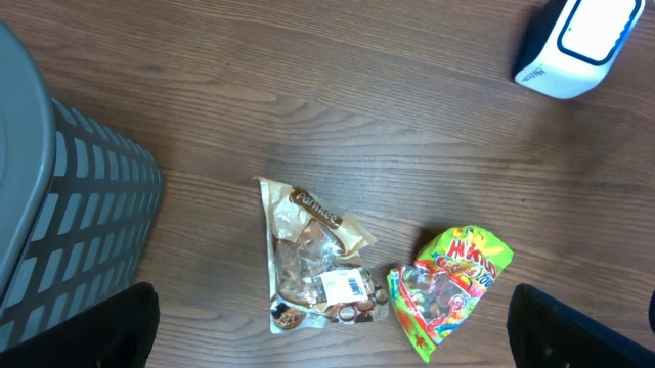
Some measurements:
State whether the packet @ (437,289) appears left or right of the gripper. right
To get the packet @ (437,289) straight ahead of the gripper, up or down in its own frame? down
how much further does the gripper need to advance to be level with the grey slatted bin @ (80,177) 11.9 cm
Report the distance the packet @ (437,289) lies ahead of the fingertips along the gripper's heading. 23.4 cm
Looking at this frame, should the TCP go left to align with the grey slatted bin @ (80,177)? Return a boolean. true
